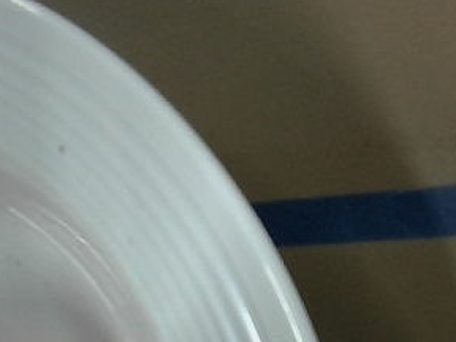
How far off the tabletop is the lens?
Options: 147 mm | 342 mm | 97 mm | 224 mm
147 mm
